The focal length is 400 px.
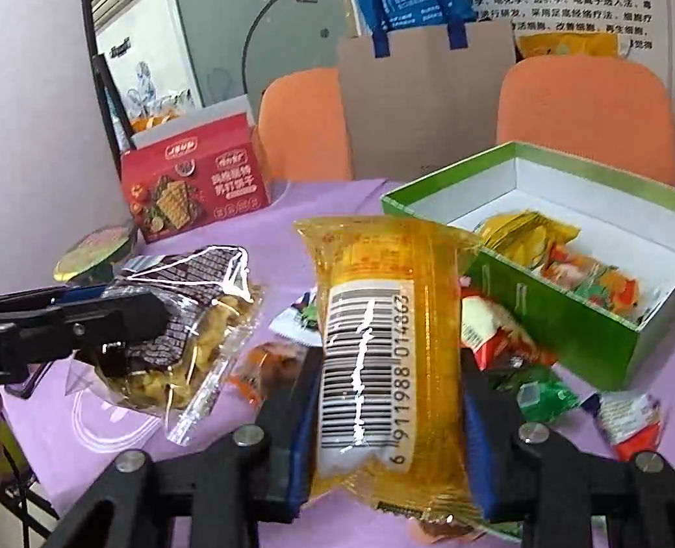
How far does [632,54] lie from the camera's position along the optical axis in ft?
2.22

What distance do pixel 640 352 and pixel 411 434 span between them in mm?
205

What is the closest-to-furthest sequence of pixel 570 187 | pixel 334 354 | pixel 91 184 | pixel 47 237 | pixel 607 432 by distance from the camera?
pixel 334 354
pixel 607 432
pixel 570 187
pixel 47 237
pixel 91 184

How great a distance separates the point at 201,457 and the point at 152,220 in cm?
60.8

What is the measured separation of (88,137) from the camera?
750mm

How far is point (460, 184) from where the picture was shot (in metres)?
0.44

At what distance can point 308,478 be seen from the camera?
79mm

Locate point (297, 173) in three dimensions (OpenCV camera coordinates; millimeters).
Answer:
(-118, -290, 1130)

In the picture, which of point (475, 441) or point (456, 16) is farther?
point (456, 16)

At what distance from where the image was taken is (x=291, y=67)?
4.206 feet

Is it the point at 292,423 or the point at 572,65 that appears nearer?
the point at 292,423

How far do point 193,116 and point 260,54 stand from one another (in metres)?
0.89

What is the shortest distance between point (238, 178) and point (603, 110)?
0.64 metres

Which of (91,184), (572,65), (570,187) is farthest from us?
(91,184)

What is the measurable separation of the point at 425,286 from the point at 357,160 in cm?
92.3

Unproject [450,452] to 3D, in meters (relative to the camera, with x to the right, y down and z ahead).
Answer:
(0.028, 0.047, 0.094)

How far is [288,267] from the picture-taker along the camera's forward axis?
0.46 m

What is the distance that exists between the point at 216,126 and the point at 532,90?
22.03 inches

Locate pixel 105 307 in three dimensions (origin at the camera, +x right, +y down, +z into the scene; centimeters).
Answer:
(-9.4, 1.4, 14.2)

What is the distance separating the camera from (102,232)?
595 millimetres

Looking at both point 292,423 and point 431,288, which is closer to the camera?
point 292,423

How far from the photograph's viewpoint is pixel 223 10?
4.134 feet

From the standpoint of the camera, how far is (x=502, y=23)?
0.66 m
